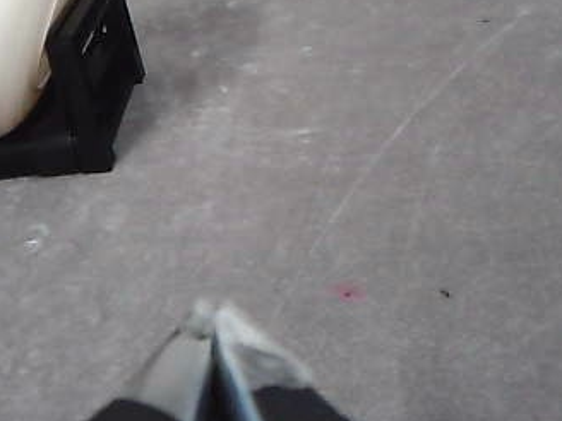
Looking at point (107, 353) and point (497, 100), the camera sits closer to point (107, 353).
Point (382, 349) sits 0.292 m from the camera.
Relative to the camera, point (199, 296) sits at a depth of 0.329 m.
The depth of point (532, 197) is 0.351 m.
From point (497, 100) to point (417, 9) it is 0.137 m.
